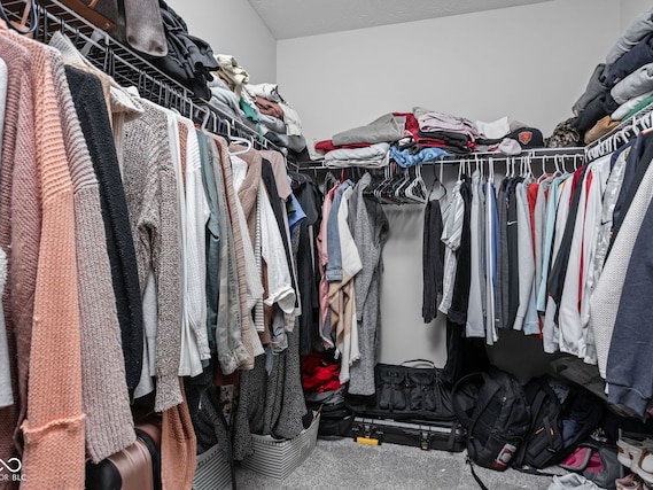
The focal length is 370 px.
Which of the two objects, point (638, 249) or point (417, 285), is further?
point (417, 285)

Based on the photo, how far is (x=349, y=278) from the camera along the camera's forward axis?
1998 millimetres

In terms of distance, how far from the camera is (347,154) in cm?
223

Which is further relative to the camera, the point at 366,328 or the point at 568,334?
the point at 366,328

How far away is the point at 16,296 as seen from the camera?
1.72 feet

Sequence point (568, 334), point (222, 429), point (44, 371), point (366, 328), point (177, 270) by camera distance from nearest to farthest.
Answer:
point (44, 371) → point (177, 270) → point (568, 334) → point (222, 429) → point (366, 328)

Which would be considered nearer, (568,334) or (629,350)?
(629,350)

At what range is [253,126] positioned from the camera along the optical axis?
1.72 meters

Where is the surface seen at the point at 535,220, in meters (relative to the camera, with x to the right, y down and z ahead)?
(1.02, -0.12, 1.74)

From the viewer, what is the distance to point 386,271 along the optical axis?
8.22ft

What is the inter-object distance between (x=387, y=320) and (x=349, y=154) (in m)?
1.14

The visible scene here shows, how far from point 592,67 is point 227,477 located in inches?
119

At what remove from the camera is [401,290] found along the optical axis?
97.5 inches

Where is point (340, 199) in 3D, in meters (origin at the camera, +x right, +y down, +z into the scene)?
(0.08, -0.26, 2.07)

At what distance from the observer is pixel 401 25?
2539 millimetres

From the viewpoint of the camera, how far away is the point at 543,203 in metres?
1.74

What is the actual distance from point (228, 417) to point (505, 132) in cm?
216

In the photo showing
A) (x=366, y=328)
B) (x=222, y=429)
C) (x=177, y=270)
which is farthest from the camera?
(x=366, y=328)

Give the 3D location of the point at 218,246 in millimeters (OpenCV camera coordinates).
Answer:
(-279, 3, 966)

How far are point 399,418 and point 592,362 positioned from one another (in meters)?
1.17

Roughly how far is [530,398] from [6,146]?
2.34 metres

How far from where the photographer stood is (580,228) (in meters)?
1.38

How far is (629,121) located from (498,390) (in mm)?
1404
